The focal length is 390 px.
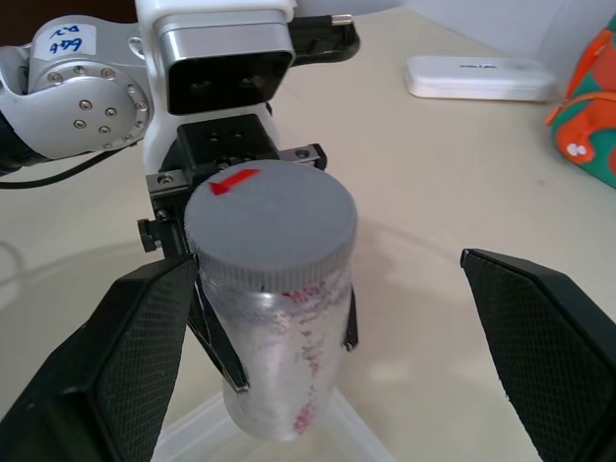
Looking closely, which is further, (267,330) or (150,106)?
(150,106)

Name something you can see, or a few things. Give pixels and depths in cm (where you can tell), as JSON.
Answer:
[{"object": "box", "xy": [358, 450]}, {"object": "jar", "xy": [279, 378], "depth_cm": 12.8}, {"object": "lid", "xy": [272, 221], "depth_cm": 10.6}]

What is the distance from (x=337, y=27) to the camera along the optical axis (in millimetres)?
143

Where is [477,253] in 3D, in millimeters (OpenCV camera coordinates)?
(43, 6, 98)

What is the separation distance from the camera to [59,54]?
180mm

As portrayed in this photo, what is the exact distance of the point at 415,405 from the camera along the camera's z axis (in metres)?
0.249

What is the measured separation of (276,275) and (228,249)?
14 mm

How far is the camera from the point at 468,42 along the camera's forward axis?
674 mm

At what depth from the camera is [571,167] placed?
1.414 feet

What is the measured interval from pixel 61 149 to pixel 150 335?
17.7 cm

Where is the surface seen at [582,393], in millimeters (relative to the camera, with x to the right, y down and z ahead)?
(43, 26, 62)

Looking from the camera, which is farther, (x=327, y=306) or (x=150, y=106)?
(x=150, y=106)

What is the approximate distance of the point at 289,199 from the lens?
11.2 cm

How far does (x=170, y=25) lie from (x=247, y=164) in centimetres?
4.4

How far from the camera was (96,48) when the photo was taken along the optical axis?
0.185 metres

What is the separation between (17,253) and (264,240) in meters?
0.319

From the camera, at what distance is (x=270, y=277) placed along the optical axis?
97 mm

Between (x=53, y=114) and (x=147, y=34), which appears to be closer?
(x=147, y=34)
